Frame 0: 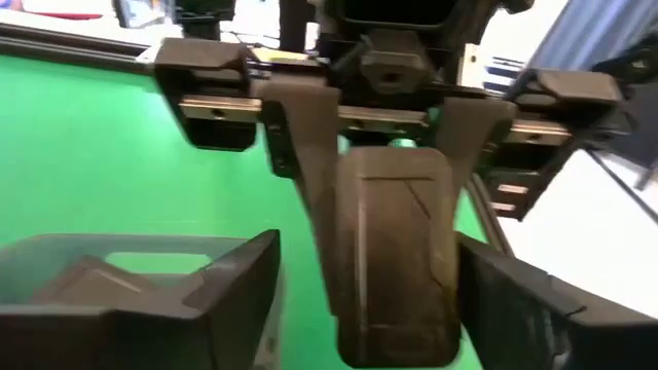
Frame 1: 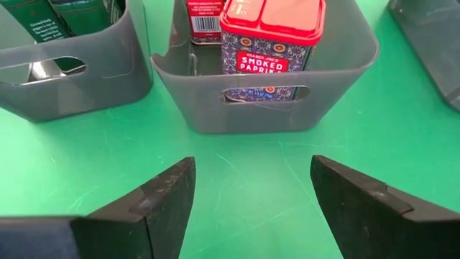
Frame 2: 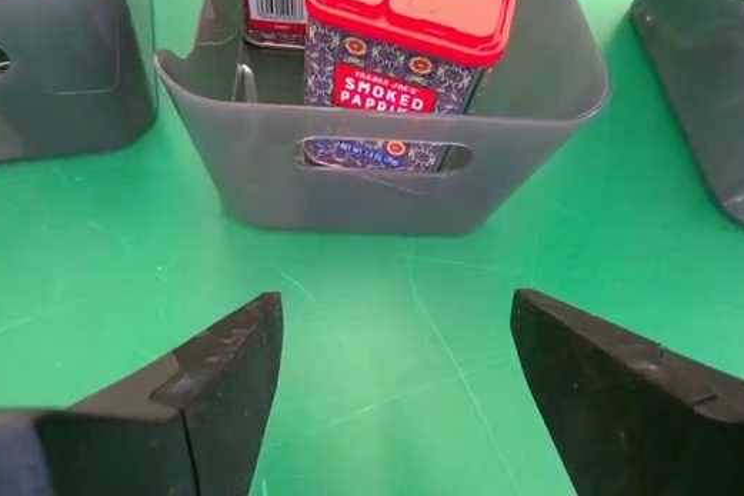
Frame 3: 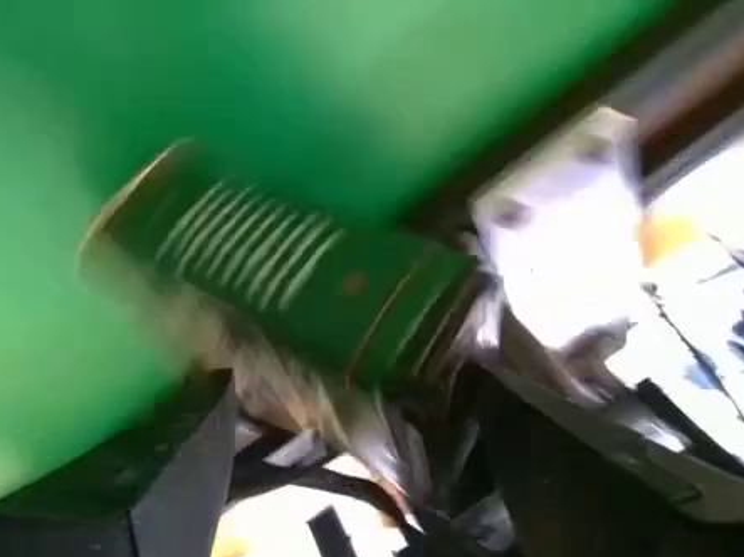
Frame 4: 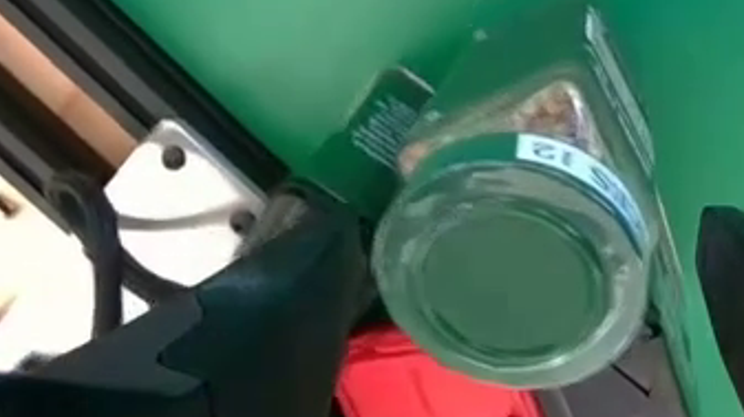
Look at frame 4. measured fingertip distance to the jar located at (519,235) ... 0.5 cm
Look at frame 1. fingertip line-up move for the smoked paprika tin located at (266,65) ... 1.7 cm to the right, 3.9 cm up
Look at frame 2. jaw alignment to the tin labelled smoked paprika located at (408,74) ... 1.0 cm to the right, 5.2 cm up
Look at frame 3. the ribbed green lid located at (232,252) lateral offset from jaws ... 2.9 cm to the left
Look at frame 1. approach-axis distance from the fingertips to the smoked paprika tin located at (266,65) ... 8.7 cm
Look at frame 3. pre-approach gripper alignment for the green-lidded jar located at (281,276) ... 1.7 cm to the left, 2.1 cm up
